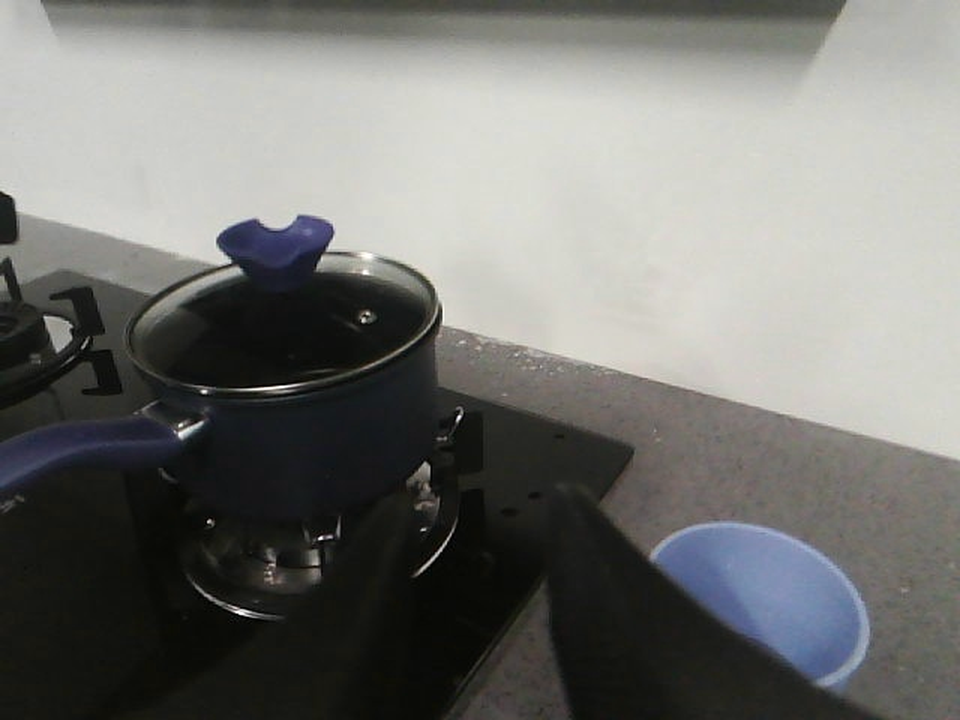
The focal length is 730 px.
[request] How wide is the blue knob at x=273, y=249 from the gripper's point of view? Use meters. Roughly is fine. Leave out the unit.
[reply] 0.05
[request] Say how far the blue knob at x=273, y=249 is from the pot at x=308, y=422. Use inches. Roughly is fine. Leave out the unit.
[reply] 4
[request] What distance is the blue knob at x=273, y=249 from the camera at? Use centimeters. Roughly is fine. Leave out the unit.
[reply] 39
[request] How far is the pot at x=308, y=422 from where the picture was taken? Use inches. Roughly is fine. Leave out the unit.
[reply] 14
